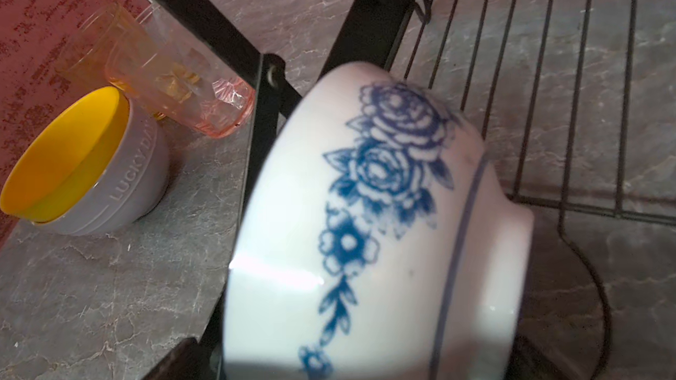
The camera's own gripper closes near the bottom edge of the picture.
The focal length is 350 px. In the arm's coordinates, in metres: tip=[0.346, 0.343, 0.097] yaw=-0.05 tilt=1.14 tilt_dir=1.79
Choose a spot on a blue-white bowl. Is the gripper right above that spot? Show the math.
Blue-white bowl: pixel (371, 245)
Where the gripper would land: (342, 360)
Error right in the image ~ 0.024 m
Error up in the image ~ 0.015 m
Image right, in the arm's axes = (cos(yaw), sin(yaw)) = (cos(-0.05), sin(-0.05)) = (0.999, -0.050)
Image up, in the arm's axes = (-sin(yaw), cos(yaw)) = (0.050, 0.999)
Move = error right * image right + error up * image up = 0.024 * (0.999, -0.050) + 0.015 * (0.050, 0.999) = (0.025, 0.014) m
Goal = tip + move = (0.346, 0.343) + (0.025, 0.014) = (0.371, 0.357) m
Length of the move = sqrt(0.025**2 + 0.014**2) = 0.029 m
Lined up (within 0.02 m)? 0.029 >= 0.02, so no
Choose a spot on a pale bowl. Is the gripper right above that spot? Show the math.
Pale bowl: pixel (133, 179)
Where the gripper would land: (342, 360)
Error right in the image ~ -0.198 m
Error up in the image ~ 0.126 m
Image right, in the arm's axes = (cos(yaw), sin(yaw)) = (cos(-0.05), sin(-0.05)) = (0.999, -0.050)
Image up, in the arm's axes = (-sin(yaw), cos(yaw)) = (0.050, 0.999)
Move = error right * image right + error up * image up = -0.198 * (0.999, -0.050) + 0.126 * (0.050, 0.999) = (-0.192, 0.136) m
Goal = tip + move = (0.346, 0.343) + (-0.192, 0.136) = (0.154, 0.479) m
Length of the move = sqrt((-0.192)**2 + 0.136**2) = 0.235 m
Lined up (within 0.02 m)? 0.235 >= 0.02, so no
